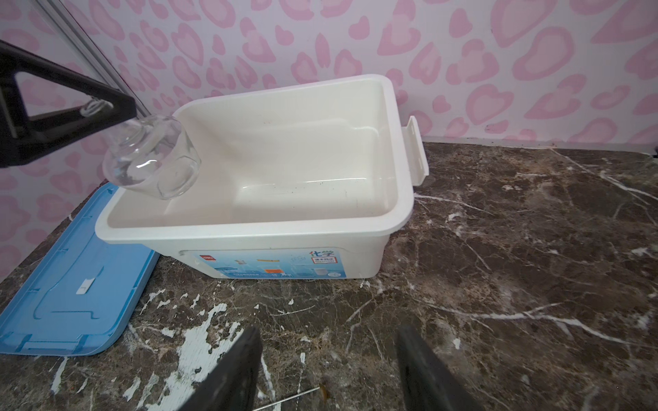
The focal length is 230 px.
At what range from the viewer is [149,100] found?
0.67 meters

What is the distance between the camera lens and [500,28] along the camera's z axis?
0.34 m

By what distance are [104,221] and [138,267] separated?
21.4 centimetres

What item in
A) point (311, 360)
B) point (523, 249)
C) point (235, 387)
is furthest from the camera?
point (523, 249)

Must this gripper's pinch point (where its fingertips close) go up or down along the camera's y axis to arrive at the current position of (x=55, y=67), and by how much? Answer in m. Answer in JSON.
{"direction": "up", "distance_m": 0.134}

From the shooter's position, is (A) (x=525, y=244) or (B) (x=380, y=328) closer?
(B) (x=380, y=328)

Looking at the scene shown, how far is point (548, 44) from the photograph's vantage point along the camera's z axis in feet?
1.12

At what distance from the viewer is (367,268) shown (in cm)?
29.3

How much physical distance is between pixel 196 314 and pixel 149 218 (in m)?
0.15

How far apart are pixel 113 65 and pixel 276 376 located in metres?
0.81

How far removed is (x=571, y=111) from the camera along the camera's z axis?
0.40 meters

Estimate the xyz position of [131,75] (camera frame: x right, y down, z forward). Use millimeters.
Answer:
(-521, -327, 612)

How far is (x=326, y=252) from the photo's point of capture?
0.25 metres

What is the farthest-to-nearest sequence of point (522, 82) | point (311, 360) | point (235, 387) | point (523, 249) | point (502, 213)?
point (522, 82), point (502, 213), point (523, 249), point (311, 360), point (235, 387)

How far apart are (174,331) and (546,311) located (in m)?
0.50

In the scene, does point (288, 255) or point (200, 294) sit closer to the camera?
point (288, 255)

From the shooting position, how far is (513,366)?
254mm

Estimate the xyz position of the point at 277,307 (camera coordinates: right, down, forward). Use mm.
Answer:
(-72, 138, 334)

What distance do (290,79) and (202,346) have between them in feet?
1.58

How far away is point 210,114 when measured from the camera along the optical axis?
0.36 m

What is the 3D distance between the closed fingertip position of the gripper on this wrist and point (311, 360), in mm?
237

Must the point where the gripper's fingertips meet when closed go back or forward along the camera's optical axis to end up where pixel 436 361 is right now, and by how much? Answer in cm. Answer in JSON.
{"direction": "back", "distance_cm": 2.3}

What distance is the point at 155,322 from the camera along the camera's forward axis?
35.2 cm

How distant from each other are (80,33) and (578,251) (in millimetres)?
1050

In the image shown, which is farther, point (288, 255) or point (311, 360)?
point (311, 360)

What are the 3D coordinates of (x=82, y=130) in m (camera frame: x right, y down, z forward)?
(-0.176, -0.051, 0.166)

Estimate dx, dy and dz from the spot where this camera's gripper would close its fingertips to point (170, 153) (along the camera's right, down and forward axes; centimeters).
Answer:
(-14.4, -9.6, 11.9)
